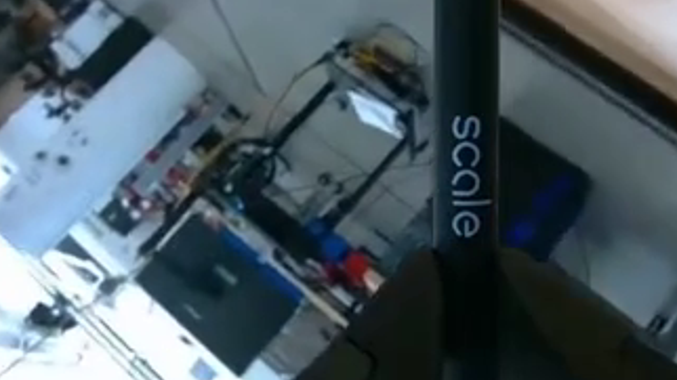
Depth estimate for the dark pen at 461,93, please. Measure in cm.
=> Somewhere near 9cm.
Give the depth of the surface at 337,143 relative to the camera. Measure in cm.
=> I'd estimate 392cm.
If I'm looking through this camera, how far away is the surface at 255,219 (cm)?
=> I'd say 322cm.
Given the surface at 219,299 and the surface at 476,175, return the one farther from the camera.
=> The surface at 219,299 is deeper.
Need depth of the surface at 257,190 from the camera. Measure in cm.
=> Around 329cm.
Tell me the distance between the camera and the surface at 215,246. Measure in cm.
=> 320cm, roughly.
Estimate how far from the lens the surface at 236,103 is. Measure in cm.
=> Depth: 496cm.
